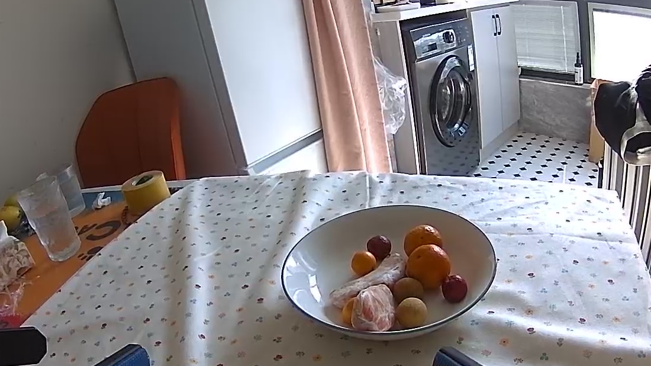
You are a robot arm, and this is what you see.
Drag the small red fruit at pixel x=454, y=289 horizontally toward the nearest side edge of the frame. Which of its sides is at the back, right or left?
left
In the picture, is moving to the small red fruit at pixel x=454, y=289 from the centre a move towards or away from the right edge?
towards
